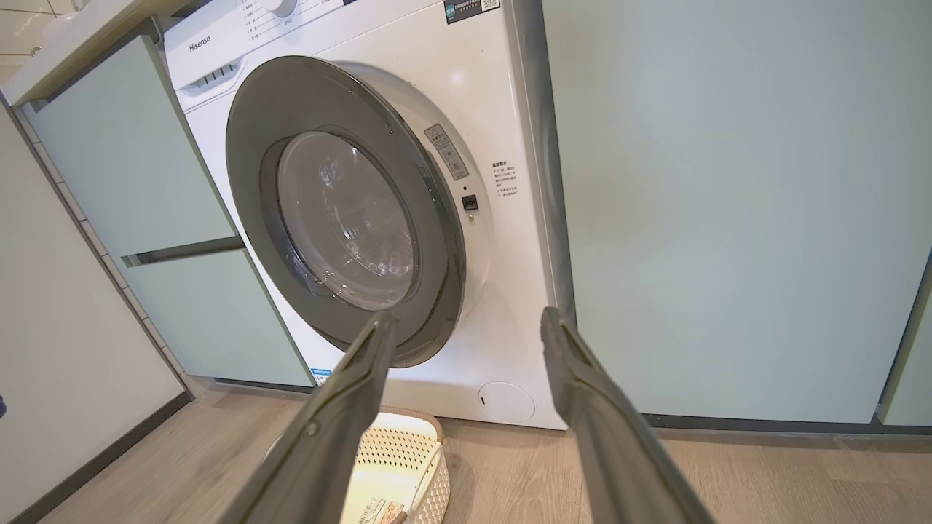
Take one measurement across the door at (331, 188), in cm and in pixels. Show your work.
True size ≈ 49.4 cm
Edges: (252, 73), (441, 349)
Apparent size = √((441 − 252)² + (349 − 73)²) = 335 px
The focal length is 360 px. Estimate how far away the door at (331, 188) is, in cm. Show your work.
Distance from the camera = focal length × true size / apparent size = 360 × 49.4 / 335 = 53.1 cm
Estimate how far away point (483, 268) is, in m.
0.59
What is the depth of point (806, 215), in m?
0.41
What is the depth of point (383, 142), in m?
0.45
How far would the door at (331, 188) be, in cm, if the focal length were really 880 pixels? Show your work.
Distance from the camera = focal length × true size / apparent size = 880 × 49.4 / 335 = 129.8 cm
